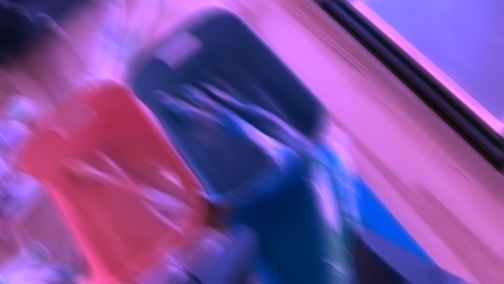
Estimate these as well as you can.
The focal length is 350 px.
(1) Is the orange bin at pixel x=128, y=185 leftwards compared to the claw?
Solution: Yep
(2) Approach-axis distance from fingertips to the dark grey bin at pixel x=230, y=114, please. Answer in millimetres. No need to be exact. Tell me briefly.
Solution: That'd be 304 millimetres.
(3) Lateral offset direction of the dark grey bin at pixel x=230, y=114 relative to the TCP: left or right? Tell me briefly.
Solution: The answer is left.
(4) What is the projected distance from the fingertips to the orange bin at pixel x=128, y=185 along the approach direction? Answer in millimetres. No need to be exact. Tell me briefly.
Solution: Close to 272 millimetres.
